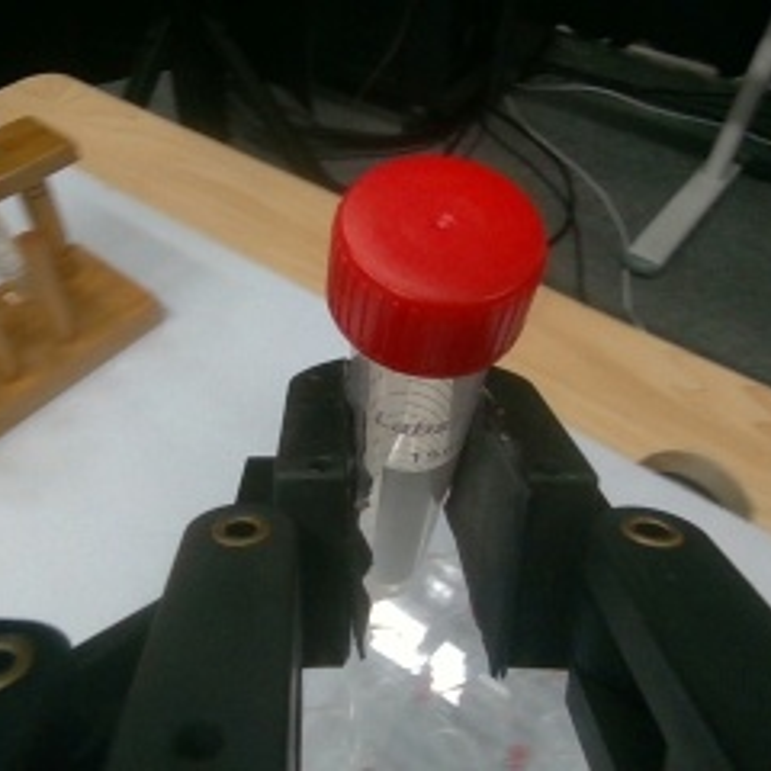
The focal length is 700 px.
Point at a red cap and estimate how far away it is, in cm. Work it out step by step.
Position in the image: (438, 232)
Endpoints: (423, 372), (450, 159)
Apparent size = √((450 - 423)² + (372 - 159)²) = 215 px
Actual size ≈ 1.8 cm
Depth = focal length · actual size / apparent size = 700 · 1.8 / 215 = 5.9 cm
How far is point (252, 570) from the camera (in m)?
0.06
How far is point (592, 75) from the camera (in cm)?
177.2
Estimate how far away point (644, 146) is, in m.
1.58
